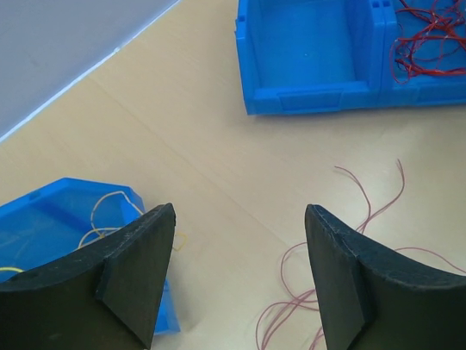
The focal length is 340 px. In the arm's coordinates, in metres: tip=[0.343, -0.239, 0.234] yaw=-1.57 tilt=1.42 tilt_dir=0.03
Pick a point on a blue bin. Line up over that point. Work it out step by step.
Blue bin: pixel (40, 227)
Going straight down, the gripper lands at: (281, 297)
Offset right in the picture ~ -0.227 m
Offset up in the picture ~ 0.058 m
Picture right, in the arm's axes = (cos(yaw), sin(yaw)) = (cos(-1.57), sin(-1.57)) = (0.001, -1.000)
Picture up, in the arm's axes = (-sin(yaw), cos(yaw)) = (1.000, 0.001)
Move = offset right * picture right + offset up * picture up = -0.227 * (0.001, -1.000) + 0.058 * (1.000, 0.001) = (0.058, 0.227) m
Goal = tip + move = (0.343, -0.239) + (0.058, 0.227) = (0.401, -0.012) m
Distance to move = sqrt(0.058**2 + 0.227**2) = 0.234 m
Lined up already (within 0.02 m)? 0.234 >= 0.02, so no
